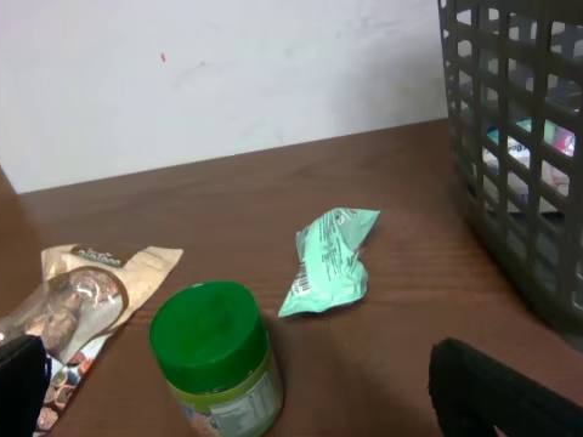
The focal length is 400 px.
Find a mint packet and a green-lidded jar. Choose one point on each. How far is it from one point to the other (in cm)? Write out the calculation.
Mint packet: at (329, 283), depth ≈ 29.2 cm
Green-lidded jar: at (211, 346), depth ≈ 21.2 cm
Difference across the image ≈ 8.5 cm
Depth difference = 29.2 − 21.2 = 8.0 cm
Distance = √(difference across the image² + depth difference²) = √(8.5² + 8.0²) = 11.7 cm
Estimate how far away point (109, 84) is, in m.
0.60
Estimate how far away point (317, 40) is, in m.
0.53
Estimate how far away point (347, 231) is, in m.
0.32
